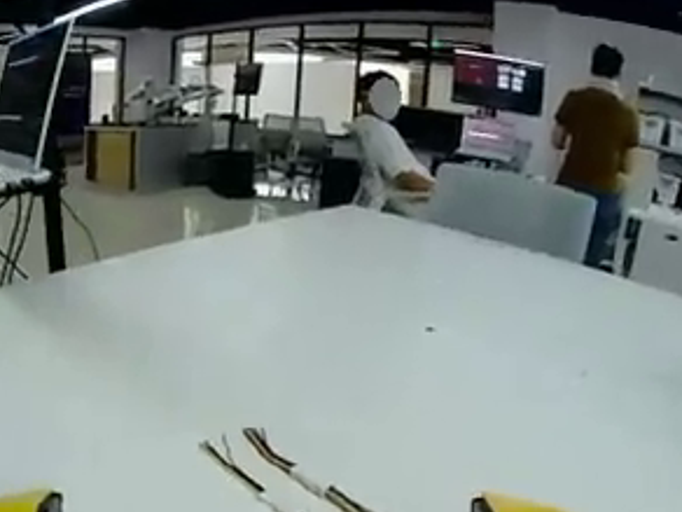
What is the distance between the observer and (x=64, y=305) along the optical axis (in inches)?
22.08

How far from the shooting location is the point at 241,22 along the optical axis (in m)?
5.62

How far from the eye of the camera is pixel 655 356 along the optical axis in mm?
608

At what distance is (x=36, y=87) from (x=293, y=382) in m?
0.60

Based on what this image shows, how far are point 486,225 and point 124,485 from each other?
3.542ft

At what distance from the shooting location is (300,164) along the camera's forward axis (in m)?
5.55

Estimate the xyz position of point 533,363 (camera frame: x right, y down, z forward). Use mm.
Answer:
(235, 123, 554)

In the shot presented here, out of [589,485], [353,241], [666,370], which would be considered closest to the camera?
[589,485]

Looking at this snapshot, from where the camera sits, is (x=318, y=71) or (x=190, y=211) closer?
(x=190, y=211)

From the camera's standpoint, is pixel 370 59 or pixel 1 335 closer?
pixel 1 335

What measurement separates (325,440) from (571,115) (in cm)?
239.6

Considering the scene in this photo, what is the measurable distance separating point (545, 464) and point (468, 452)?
0.237ft

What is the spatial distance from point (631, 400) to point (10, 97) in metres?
1.06

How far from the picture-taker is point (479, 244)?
1.10 m

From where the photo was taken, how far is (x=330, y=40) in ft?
18.55

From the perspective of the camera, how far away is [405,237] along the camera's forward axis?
3.504 ft

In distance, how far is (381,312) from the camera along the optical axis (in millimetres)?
661

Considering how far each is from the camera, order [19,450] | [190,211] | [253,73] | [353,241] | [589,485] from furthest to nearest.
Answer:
[253,73] → [190,211] → [353,241] → [589,485] → [19,450]

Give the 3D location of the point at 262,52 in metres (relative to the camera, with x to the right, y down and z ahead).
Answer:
(-0.898, -2.559, 5.780)

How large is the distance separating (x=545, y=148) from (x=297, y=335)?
15.134 ft

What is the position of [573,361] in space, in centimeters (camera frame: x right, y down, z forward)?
(30.0, 12.6, 57.2)

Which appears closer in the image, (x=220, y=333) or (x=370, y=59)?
(x=220, y=333)

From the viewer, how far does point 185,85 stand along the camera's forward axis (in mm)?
5370
